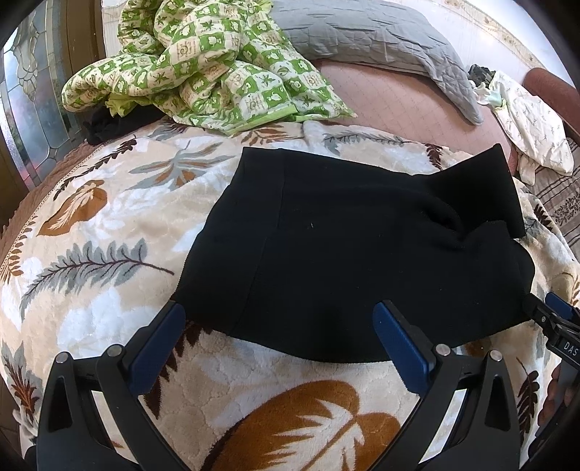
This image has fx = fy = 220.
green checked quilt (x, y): x=203, y=61
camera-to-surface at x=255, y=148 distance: 294 millimetres
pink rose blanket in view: no
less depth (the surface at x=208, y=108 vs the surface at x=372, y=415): the surface at x=372, y=415
